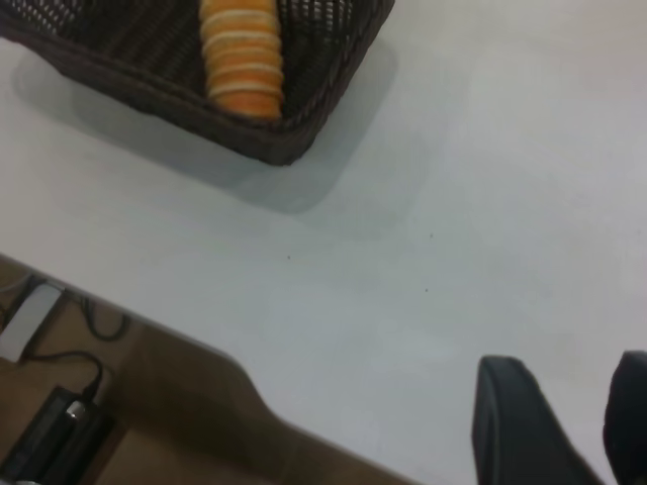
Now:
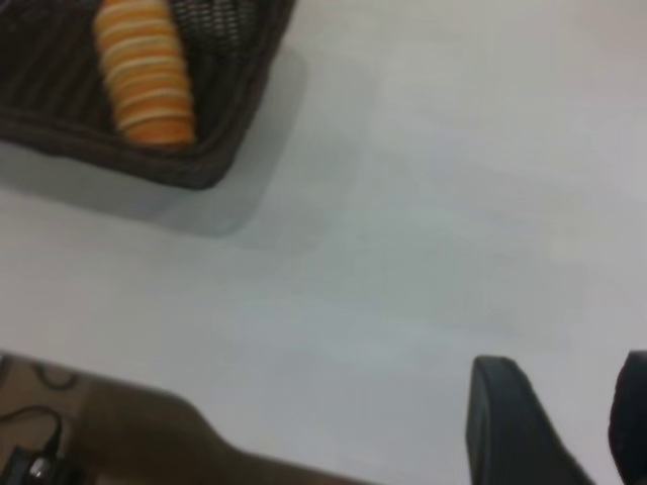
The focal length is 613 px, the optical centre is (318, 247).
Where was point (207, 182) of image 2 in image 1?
[285, 160]
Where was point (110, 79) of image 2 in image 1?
[208, 46]
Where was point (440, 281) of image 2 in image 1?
[499, 289]
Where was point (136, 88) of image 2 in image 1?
[232, 59]
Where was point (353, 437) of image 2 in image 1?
[390, 426]
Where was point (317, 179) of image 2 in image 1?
[391, 171]
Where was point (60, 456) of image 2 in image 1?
[95, 403]
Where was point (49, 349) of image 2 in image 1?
[115, 293]
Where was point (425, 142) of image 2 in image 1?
[504, 150]
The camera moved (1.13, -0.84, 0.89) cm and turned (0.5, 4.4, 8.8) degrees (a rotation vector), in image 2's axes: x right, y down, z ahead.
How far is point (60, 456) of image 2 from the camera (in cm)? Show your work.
In image 1: (95, 403)
Lens distortion: small
With the camera's turn undone = (95, 403) rotated by (-0.5, -4.4, -8.8) degrees = (68, 451)
Shift in x = 68 − 60 = 8 px, too small to triangulate
Depth by eye ≈ 125.3 cm
